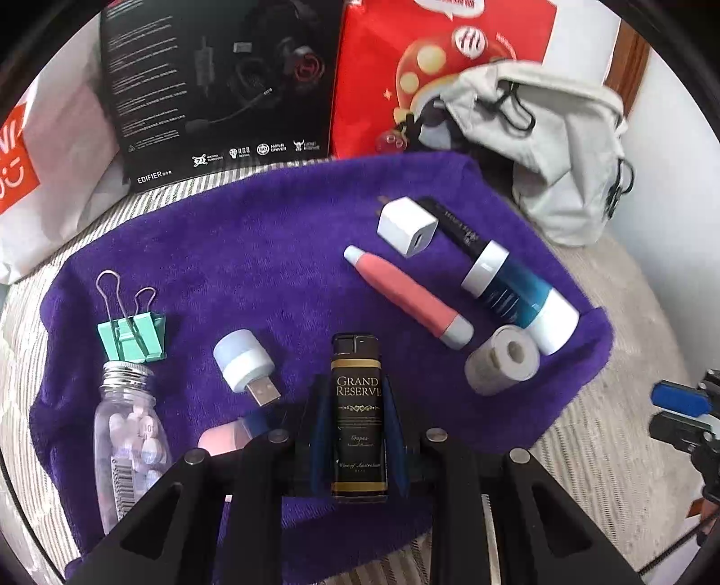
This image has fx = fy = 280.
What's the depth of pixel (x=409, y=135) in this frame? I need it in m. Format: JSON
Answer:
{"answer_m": 0.224}
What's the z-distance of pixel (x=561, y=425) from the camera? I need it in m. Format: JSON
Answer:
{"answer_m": 0.131}
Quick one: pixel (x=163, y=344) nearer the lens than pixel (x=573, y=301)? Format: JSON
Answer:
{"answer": true}
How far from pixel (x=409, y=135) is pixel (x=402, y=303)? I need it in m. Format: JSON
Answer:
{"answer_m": 0.183}
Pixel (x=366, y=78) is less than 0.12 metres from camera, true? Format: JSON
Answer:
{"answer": false}
